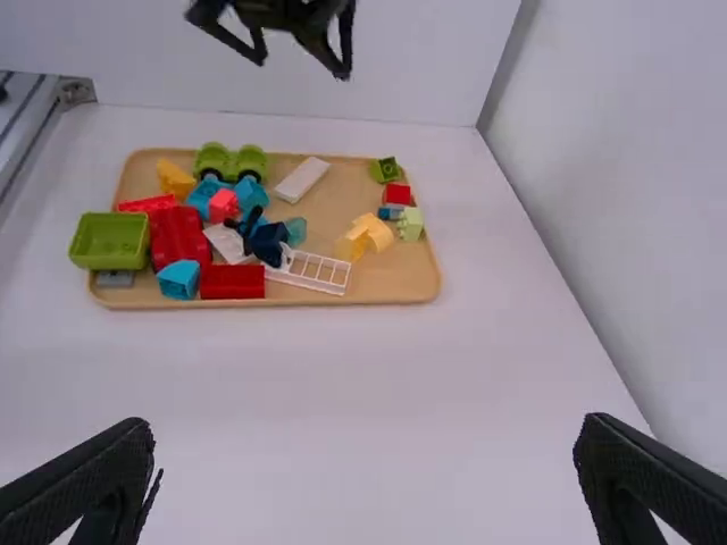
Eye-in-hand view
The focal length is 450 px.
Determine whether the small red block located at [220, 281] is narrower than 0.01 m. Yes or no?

No.

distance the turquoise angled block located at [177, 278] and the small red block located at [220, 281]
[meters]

My estimate is 0.04 m.

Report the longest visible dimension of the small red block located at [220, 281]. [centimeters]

Best guess, 6 cm.

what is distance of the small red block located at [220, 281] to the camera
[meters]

Maybe 0.45 m.

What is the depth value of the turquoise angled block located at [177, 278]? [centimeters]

The turquoise angled block located at [177, 278] sits about 43 cm away.

